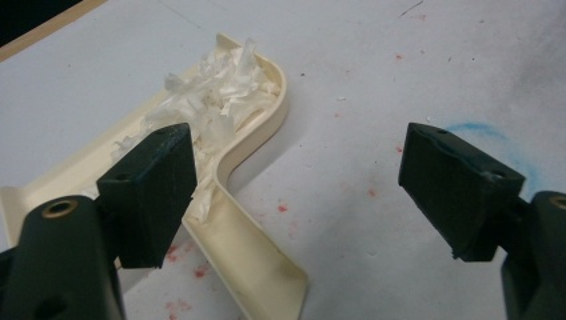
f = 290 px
[INFO] how much farther pixel (112, 15) is than the cream dustpan seen at (247, 246): 16 cm
[INFO] pixel (325, 304) z distance from camera: 12 cm
[INFO] straight-line distance pixel (112, 15) to the cream dustpan seen at (247, 246): 30 cm
[INFO] point-to-point distance pixel (131, 204)–pixel (359, 306): 10 cm
